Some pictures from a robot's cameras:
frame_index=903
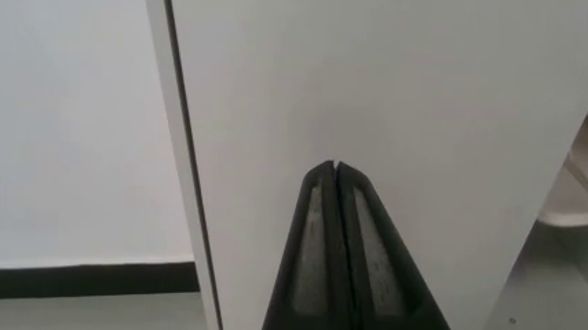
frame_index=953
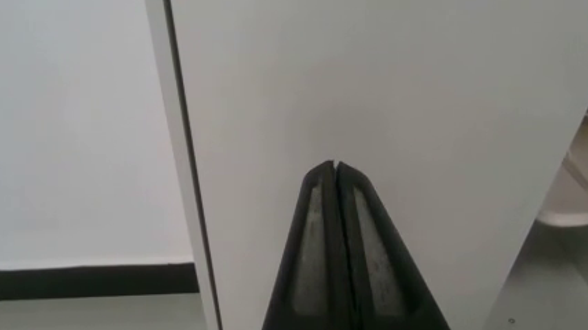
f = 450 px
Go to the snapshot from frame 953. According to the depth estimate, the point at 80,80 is 524 mm from the camera.
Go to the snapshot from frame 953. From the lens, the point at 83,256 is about 687 mm away.
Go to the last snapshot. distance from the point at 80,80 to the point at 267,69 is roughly 376 mm
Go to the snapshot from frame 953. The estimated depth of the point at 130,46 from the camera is 503 mm.
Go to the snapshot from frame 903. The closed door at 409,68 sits 237 mm from the camera.
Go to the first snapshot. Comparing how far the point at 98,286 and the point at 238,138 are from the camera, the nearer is the point at 238,138.
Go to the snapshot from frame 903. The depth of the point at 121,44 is 502 mm.
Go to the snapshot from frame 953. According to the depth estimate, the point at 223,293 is 325 mm from the camera.
